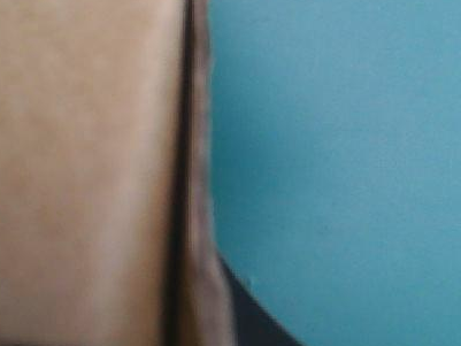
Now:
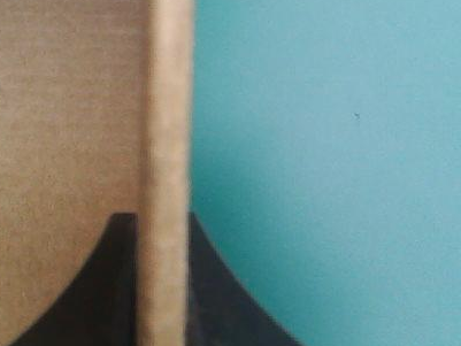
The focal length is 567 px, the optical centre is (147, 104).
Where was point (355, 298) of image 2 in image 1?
[324, 107]
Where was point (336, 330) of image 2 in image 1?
[297, 150]
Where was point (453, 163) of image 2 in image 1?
out of view
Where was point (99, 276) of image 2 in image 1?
on the gripper
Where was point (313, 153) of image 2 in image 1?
out of view
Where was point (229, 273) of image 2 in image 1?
on the gripper
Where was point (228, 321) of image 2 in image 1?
on the gripper
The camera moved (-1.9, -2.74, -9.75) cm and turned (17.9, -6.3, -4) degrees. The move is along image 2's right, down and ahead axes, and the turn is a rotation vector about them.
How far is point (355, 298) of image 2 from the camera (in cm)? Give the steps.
Match in image 1: (324, 107)
Lens distortion: small
Without the rotation = (324, 107) rotated by (-17.9, 6.3, 4) degrees = (401, 311)
Disparity in x = 401 - 355 = 46 px
Pixels from centre = 401 - 147 = 254 px
Depth = (focal length * move right - pixels from centre * move ahead) / disparity = (567 * (-1.9) - 254 * (-9.75)) / 46 = (-1077.3 - (-2476.5)) / 46 = 1399.2 / 46 = 30.4 cm
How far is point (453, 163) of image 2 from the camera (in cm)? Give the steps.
Match in image 1: out of view, so can't triangulate
Estimated depth ≈ 30.3 cm
